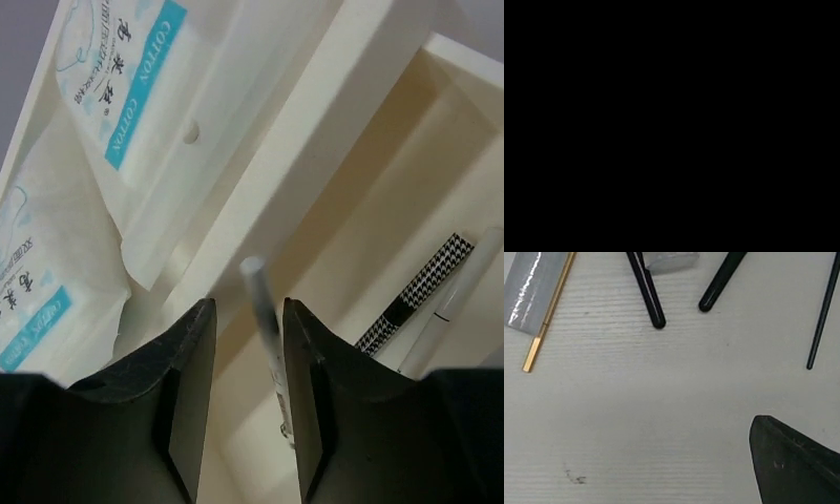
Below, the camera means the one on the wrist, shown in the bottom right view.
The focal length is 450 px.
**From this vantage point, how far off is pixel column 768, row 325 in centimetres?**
Approx. 35.2 cm.

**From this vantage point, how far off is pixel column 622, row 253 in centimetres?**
Approx. 34.0 cm.

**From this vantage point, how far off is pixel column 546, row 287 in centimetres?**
Approx. 31.2 cm.

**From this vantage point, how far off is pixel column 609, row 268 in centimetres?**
Approx. 33.9 cm.

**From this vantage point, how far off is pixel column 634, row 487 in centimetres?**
Approx. 34.7 cm.

